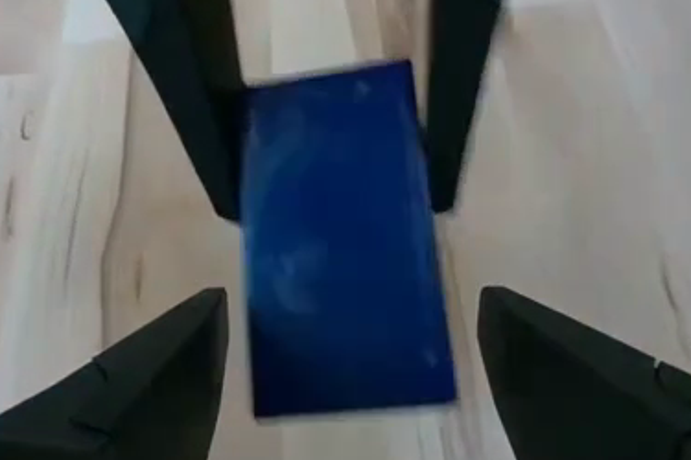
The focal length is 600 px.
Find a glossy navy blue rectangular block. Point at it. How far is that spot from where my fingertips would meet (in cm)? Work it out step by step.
Where the fingertips would meet: pixel (359, 308), depth ≈ 11.0 cm
Glossy navy blue rectangular block: pixel (349, 337), depth ≈ 9.8 cm
Forward = object depth - fingertip depth = 9.8 - 11.0 = -1.2 cm
Right of the fingertips ≈ -0.3 cm
Down from the fingertips ≈ 0.3 cm
Distance = sqrt(forward^2 + right^2 + down^2) = sqrt((-1.2)^2 + (-0.3)^2 + 0.3^2) = 1.3 cm
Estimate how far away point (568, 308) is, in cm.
18.0
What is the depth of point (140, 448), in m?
0.064
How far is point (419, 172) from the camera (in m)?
0.104
